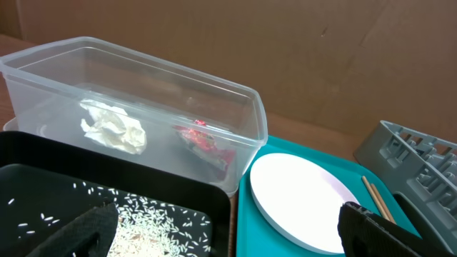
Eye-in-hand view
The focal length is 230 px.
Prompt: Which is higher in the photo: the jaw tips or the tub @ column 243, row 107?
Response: The tub @ column 243, row 107 is higher in the photo.

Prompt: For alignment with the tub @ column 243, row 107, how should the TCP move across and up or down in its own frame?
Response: The alignment correction needed for the tub @ column 243, row 107 in the end effector's frame is 26 millimetres right and 83 millimetres down.

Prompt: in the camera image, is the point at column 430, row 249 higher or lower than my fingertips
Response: The point at column 430, row 249 is lower in the camera image.

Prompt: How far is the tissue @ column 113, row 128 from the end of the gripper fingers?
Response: 225 millimetres away.

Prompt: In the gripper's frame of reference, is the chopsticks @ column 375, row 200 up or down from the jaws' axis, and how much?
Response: It's 235 millimetres down.

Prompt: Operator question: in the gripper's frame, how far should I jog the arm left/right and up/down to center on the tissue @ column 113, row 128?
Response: It's 135 millimetres left and 46 millimetres down in the gripper's frame.

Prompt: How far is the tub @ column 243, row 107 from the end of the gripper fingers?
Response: 349 millimetres away.

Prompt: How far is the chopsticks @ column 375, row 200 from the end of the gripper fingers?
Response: 441 millimetres away.

